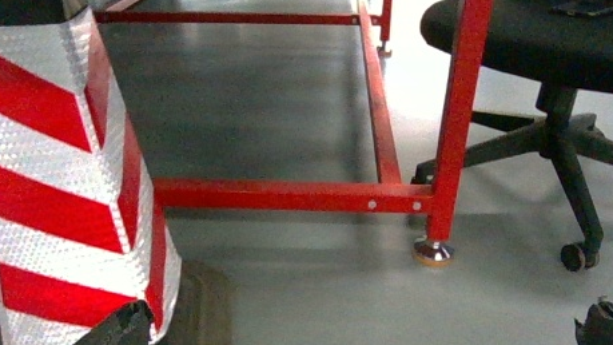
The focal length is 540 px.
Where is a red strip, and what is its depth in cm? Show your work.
Pixel: (8, 90)
Edges: (13, 119), (35, 76)
Size in pixels = sqrt((35 - 13)^2 + (119 - 76)^2) = 48 px
Physical size ≈ 5.3 cm
Depth = focal length * physical size / size in pixels = 540 * 5.3 / 48 = 59.6 cm
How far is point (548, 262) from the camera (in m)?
1.036
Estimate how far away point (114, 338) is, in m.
0.089
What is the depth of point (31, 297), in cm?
65.4
